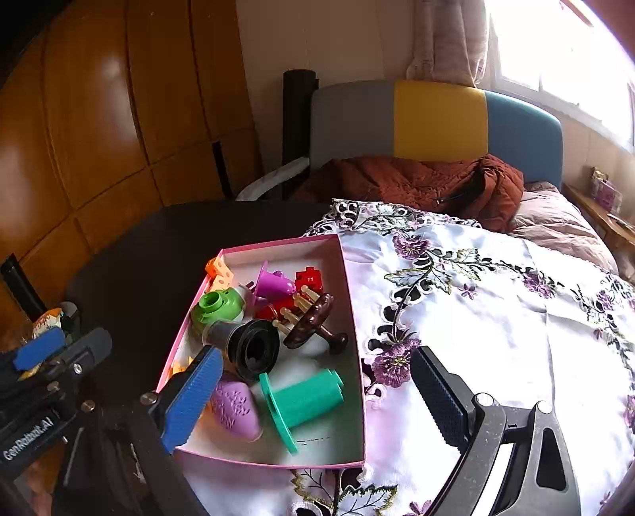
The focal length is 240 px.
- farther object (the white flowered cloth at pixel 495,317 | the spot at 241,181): spot at 241,181
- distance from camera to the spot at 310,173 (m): 1.041
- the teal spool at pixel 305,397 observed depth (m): 0.170
